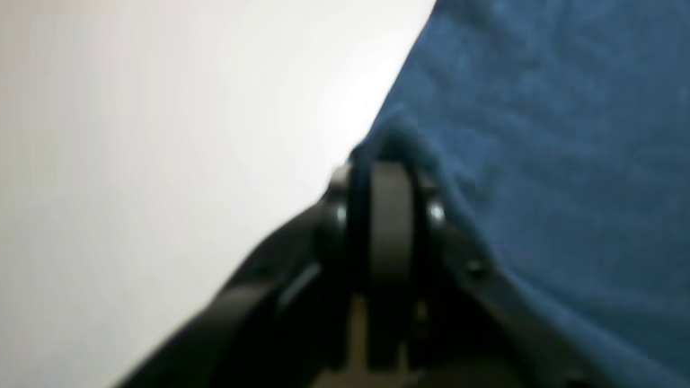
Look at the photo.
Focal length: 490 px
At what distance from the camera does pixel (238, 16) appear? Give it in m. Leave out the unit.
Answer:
0.216
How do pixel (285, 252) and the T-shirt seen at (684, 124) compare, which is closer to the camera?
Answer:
pixel (285, 252)
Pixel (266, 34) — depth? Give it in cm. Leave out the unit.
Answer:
21.4
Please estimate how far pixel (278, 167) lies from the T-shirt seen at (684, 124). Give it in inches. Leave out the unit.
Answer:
6.6
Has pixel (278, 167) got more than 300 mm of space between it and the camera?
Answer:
no
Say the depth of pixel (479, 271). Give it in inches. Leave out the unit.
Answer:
3.4
